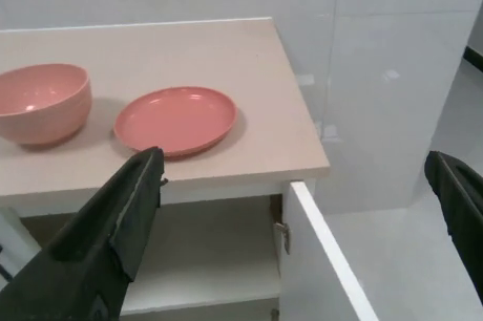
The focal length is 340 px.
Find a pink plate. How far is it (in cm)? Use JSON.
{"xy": [179, 120], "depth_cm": 52.1}
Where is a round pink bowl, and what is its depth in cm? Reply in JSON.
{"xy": [40, 89], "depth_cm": 51.4}
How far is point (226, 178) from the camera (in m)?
0.437
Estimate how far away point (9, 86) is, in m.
0.490
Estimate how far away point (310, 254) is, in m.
0.433
